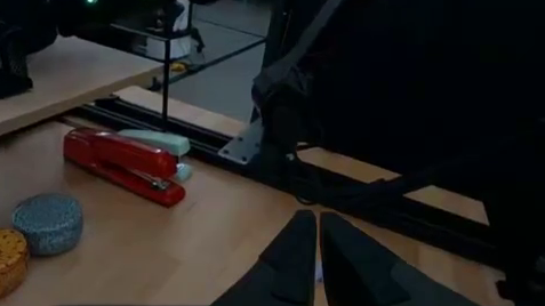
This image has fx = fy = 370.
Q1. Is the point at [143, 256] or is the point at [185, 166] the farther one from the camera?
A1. That's the point at [185, 166].

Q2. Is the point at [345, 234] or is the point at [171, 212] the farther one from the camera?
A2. That's the point at [171, 212].

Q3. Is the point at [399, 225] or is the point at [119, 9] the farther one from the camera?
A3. That's the point at [399, 225].

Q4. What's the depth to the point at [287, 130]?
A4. I'd say 526 mm.

